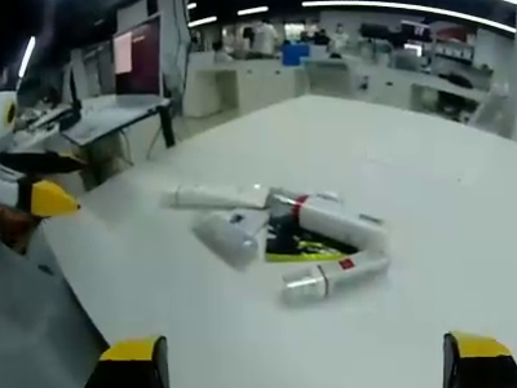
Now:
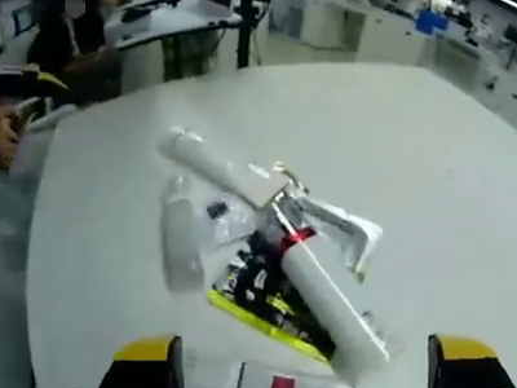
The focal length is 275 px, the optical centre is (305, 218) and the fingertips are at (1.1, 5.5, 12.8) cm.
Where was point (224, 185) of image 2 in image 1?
[228, 207]
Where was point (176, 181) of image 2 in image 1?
[198, 214]
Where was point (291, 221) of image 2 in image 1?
[290, 197]
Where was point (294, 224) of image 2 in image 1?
[292, 198]
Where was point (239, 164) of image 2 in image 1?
[234, 190]
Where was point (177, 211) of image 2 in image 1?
[216, 222]
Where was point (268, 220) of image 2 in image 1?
[273, 210]
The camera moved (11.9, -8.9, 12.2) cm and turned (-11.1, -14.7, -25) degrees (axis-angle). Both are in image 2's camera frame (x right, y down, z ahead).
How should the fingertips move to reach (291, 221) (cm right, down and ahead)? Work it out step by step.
Match in image 1: (290, 197)
Lens distortion: small
With the camera's turn undone = (290, 197) rotated by (11.1, 14.7, 25) degrees = (383, 153)
Shift in x = 383 - 291 = 92 px
Pixels from centre = 383 - 305 = 78 px
Depth = (focal length * move right - pixels from centre * move ahead) / shift = (275 * 11.9 - 78 * 12.2) / 92 = (3272.5 - 951.6) / 92 = 2320.9 / 92 = 25.2 cm
Right of the camera = (x - centre x) * depth / focal length = (291 - 305) * 25.2 / 275 = -1.3 cm
Down from the camera = (y - centre y) * depth / focal length = (221 - 218) * 25.2 / 275 = 0.3 cm
From the fingertips = (right, down, depth) - fingertips = (-1.3, 0.3, 25.2) - (1.1, 5.5, 12.8) = (-2.4, -5.2, 12.4) cm
If I closed now, would that point be between the fingertips? no
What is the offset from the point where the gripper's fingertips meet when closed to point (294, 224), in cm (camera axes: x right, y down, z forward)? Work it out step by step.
Match in image 1: (292, 198)
Lens distortion: small
With the camera's turn undone = (292, 198) rotated by (11.1, 14.7, 25) degrees = (385, 155)
Shift in x = 385 - 294 = 91 px
Pixels from centre = 385 - 305 = 80 px
Depth = (focal length * move right - pixels from centre * move ahead) / shift = (275 * 11.9 - 80 * 12.2) / 91 = (3272.5 - 976) / 91 = 2296.5 / 91 = 25.2 cm
Right of the camera = (x - centre x) * depth / focal length = (294 - 305) * 25.2 / 275 = -1.0 cm
Down from the camera = (y - centre y) * depth / focal length = (224 - 218) * 25.2 / 275 = 0.5 cm
From the fingertips = (right, down, depth) - fingertips = (-1.0, 0.5, 25.2) - (1.1, 5.5, 12.8) = (-2.1, -5.0, 12.4) cm
If I closed now, would that point be between the fingertips? no
